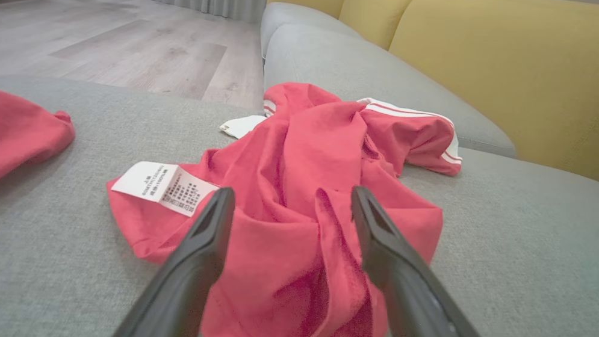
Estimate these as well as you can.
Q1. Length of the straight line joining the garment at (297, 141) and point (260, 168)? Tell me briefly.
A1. The direct distance between the garment at (297, 141) and point (260, 168) works out to 0.04m.

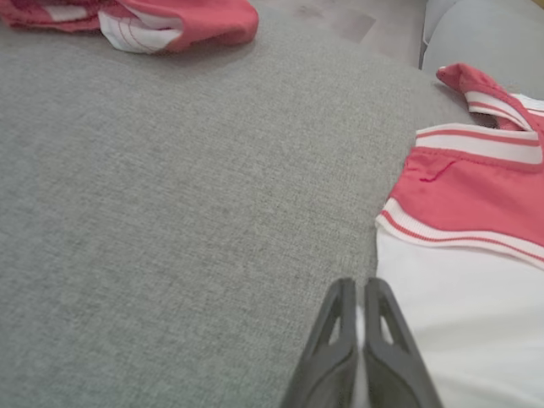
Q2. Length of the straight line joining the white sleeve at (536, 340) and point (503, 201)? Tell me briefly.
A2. The direct distance between the white sleeve at (536, 340) and point (503, 201) works out to 0.09m.

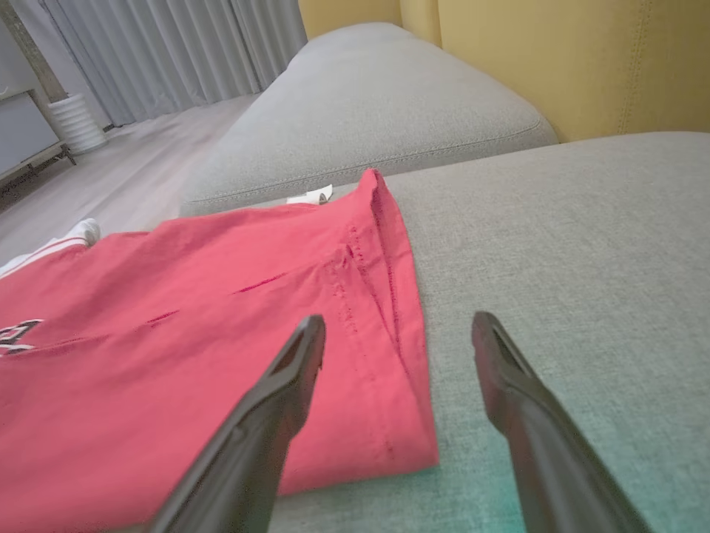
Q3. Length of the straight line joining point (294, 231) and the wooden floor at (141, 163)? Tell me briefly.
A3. The direct distance between point (294, 231) and the wooden floor at (141, 163) works out to 2.39m.

